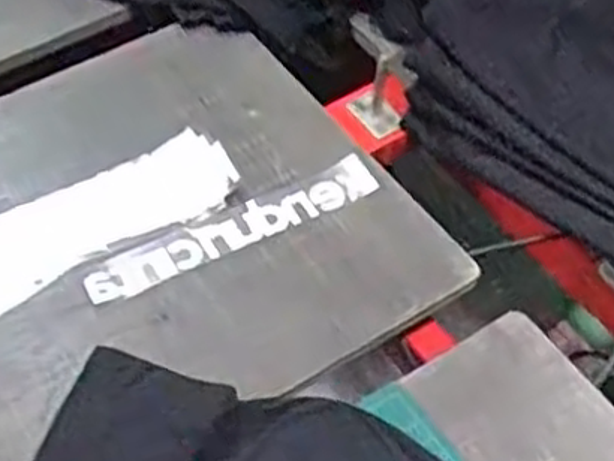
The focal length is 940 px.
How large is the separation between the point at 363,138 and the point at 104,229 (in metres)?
0.30

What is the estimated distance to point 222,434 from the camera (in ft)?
2.49

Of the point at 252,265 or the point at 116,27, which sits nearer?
the point at 252,265

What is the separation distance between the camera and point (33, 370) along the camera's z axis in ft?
2.58

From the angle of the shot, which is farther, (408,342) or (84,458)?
(408,342)

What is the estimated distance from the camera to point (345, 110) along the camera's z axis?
101.8 centimetres

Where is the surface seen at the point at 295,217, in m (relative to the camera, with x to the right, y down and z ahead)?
(-0.011, -0.012, 0.927)

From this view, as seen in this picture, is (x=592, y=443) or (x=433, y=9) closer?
(x=592, y=443)

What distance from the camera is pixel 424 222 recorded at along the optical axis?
0.92m

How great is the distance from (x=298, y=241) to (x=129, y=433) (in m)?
0.25

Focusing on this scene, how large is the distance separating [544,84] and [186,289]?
423 mm

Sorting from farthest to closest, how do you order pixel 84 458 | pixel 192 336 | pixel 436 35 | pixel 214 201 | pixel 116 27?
pixel 116 27 → pixel 436 35 → pixel 214 201 → pixel 192 336 → pixel 84 458

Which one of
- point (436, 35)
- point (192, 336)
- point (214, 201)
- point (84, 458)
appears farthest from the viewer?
point (436, 35)

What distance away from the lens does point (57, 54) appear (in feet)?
3.45

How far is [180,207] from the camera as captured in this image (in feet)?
2.93

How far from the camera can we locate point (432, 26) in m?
0.99

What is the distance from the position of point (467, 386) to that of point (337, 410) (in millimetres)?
115

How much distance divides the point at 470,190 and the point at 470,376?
0.833 ft

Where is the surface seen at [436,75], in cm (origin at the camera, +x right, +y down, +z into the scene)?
(13.3, -15.9, 99.8)

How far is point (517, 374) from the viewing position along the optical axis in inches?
32.00

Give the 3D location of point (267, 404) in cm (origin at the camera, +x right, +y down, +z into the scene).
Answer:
(-3.3, 14.6, 78.0)

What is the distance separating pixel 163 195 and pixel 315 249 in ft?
0.50

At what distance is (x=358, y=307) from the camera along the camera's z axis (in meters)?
0.86
